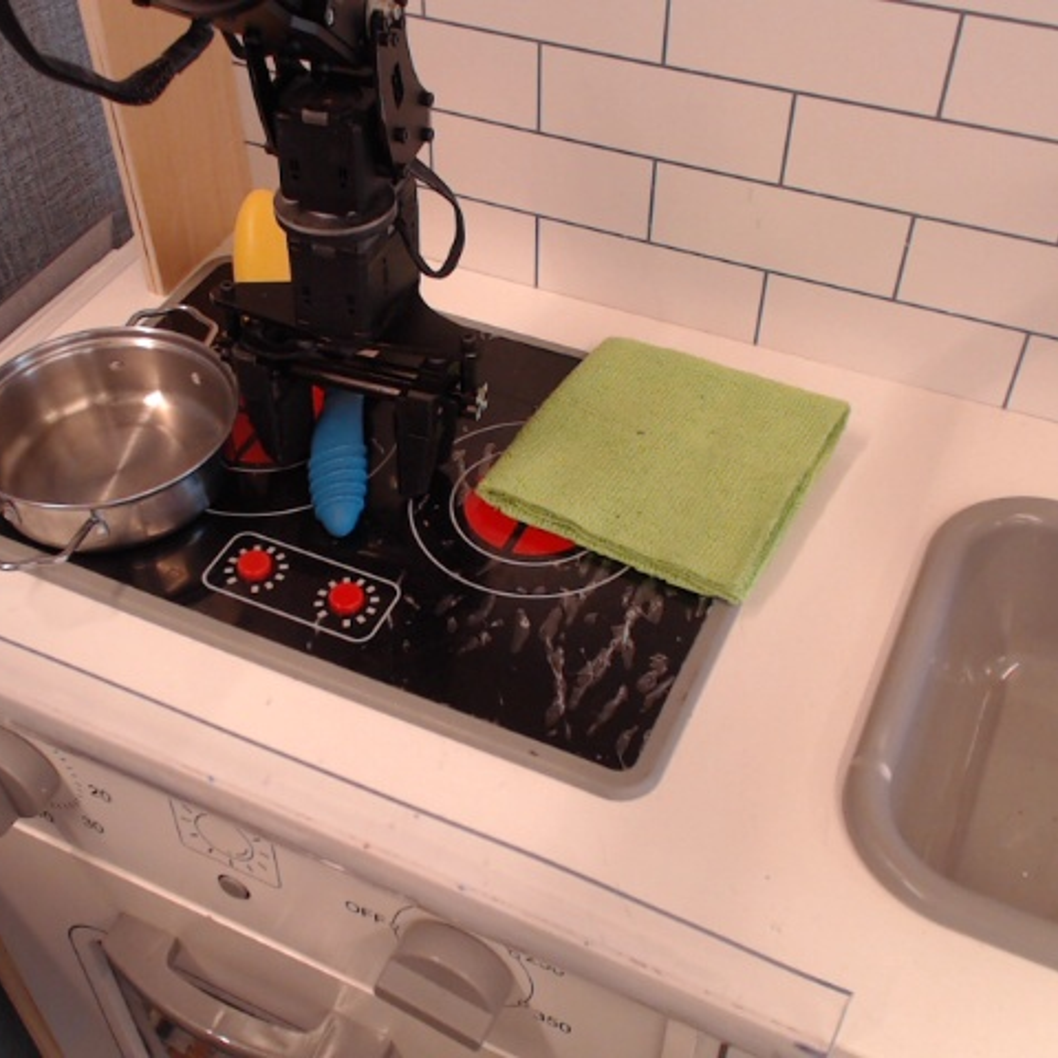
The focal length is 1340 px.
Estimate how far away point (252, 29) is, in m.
0.356
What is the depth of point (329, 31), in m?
0.355
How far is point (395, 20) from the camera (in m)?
0.381
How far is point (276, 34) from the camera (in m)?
0.354
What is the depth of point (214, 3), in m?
0.316
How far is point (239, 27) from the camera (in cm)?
35.8
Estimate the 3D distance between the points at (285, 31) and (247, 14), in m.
0.014
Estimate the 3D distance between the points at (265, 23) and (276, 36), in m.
0.016
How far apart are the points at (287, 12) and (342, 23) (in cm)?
2.1
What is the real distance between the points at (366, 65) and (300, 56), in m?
0.019
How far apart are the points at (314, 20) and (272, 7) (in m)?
0.017
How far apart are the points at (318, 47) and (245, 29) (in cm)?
2.0
